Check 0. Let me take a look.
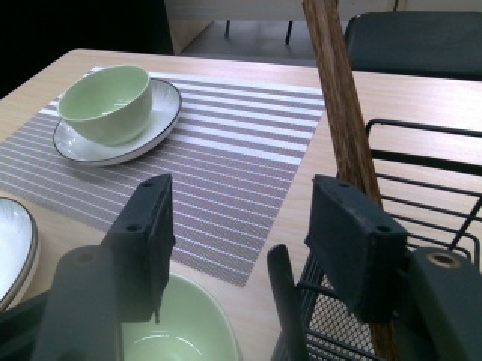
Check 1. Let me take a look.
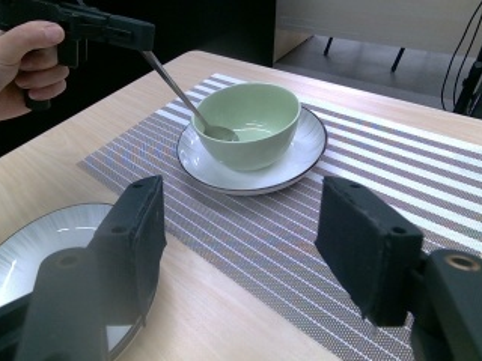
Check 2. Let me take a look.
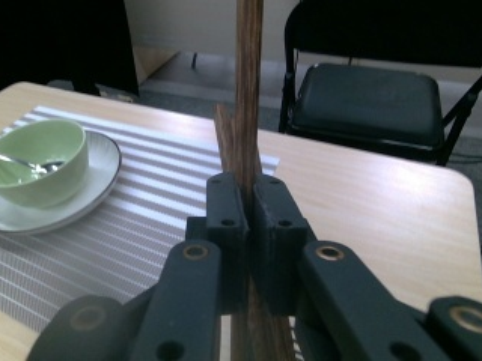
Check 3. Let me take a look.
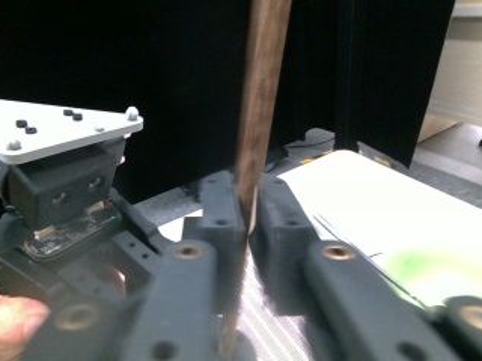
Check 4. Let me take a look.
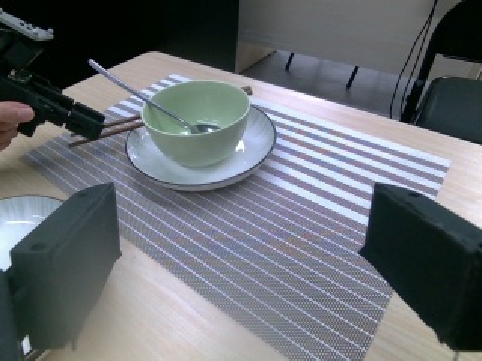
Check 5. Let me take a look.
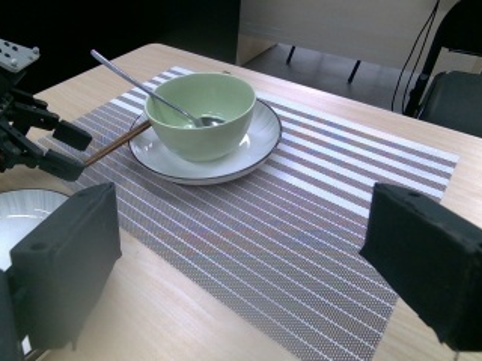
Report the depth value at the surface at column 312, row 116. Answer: ~455 mm.
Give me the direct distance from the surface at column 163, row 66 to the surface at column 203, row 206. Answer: ~355 mm.
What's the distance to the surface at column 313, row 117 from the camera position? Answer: ~453 mm.
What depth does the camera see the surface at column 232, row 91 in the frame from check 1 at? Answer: ~412 mm.
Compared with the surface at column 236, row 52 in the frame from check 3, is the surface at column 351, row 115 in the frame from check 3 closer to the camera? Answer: No.
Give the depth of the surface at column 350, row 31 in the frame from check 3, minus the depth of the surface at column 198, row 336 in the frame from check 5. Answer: 1161 mm.
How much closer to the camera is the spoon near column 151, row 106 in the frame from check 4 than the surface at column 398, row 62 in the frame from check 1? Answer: 1412 mm.
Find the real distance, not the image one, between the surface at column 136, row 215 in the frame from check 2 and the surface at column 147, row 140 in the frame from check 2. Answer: ~145 mm.
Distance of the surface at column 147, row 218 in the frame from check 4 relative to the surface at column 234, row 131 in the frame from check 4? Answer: ~129 mm.
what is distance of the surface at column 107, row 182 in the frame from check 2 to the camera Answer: ~398 mm.
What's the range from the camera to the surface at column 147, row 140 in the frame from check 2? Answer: ~476 mm.
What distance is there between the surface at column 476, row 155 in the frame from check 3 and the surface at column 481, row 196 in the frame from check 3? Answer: ~353 mm.
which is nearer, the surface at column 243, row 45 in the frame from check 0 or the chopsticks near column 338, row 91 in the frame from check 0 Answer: The chopsticks near column 338, row 91 in the frame from check 0.
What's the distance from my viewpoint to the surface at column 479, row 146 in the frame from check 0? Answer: ~354 mm.
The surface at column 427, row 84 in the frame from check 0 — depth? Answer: ~433 mm.
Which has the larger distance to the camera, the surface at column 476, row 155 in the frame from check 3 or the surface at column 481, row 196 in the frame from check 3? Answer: The surface at column 476, row 155 in the frame from check 3.
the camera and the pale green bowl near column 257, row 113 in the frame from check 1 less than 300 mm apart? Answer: No.
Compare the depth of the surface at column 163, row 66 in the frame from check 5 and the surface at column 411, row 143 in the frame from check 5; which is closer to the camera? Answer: The surface at column 411, row 143 in the frame from check 5.
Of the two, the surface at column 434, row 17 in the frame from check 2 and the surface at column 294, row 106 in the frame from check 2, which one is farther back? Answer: The surface at column 294, row 106 in the frame from check 2.
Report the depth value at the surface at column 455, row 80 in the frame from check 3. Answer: ~1495 mm.
